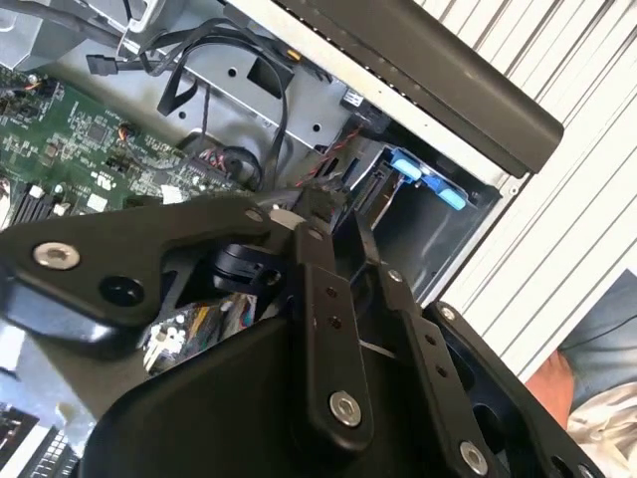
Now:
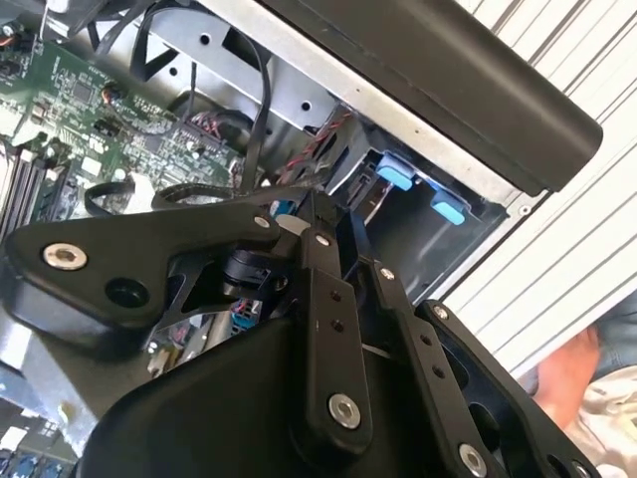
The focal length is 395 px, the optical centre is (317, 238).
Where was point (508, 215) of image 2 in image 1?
[501, 196]
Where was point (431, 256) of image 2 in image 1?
[434, 251]
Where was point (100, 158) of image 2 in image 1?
[106, 195]
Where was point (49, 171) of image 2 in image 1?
[57, 206]
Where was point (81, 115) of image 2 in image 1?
[92, 154]
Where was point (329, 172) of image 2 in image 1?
[343, 179]
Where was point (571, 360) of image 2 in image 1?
[551, 388]
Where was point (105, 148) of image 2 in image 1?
[112, 185]
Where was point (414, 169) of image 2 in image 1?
[421, 163]
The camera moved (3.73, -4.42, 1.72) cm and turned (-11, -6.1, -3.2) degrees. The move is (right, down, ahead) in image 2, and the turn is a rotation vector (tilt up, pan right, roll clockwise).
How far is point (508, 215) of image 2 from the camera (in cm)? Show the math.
Match in image 1: (501, 196)
Lens distortion: small
Corrected for the turn = (501, 196) rotated by (11, 6.1, 3.2) degrees = (568, 125)
Shift in y = 125 - 215 = -90 px
Pixels from centre = 125 - 238 = -113 px
Depth = (focal length * move down - pixels from centre * move ahead) / shift = (395 * (-4.42) - (-113) * 1.72) / (-90) = (-1745.9 - (-194.36)) / (-90) = -1551.54 / (-90) = 17.2 cm
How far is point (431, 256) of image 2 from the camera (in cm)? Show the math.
Match in image 1: (434, 251)
Lens distortion: small
Corrected for the turn = (434, 251) rotated by (11, 6.1, 3.2) degrees = (484, 182)
Shift in y = 182 - 256 = -74 px
Pixels from centre = 182 - 238 = -56 px
Depth = (focal length * move down - pixels from centre * move ahead) / shift = (395 * (-4.42) - (-56) * 1.72) / (-74) = (-1745.9 - (-96.32)) / (-74) = -1649.58 / (-74) = 22.3 cm
